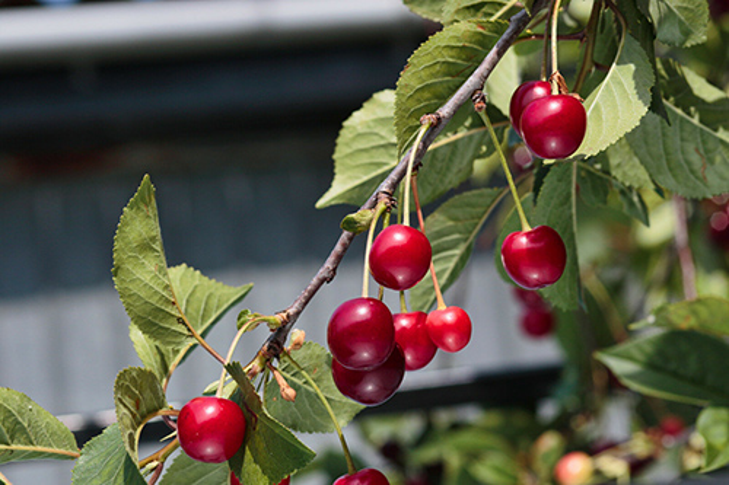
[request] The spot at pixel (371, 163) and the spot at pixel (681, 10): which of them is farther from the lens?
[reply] spot at pixel (371, 163)
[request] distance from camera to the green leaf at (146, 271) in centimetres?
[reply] 28.0
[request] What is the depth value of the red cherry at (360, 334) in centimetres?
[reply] 26.7
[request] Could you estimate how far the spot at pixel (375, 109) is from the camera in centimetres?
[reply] 38.2
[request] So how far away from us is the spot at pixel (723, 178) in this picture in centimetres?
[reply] 35.3
